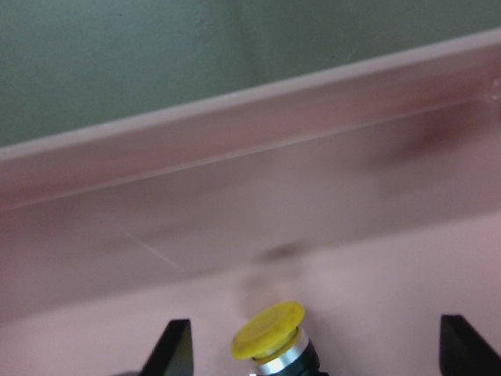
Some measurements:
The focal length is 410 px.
Edge to edge, the yellow cap located at (270,333) spans 1.5 inches.
The distance from the camera to the yellow cap located at (270,333) is 7.1 inches.
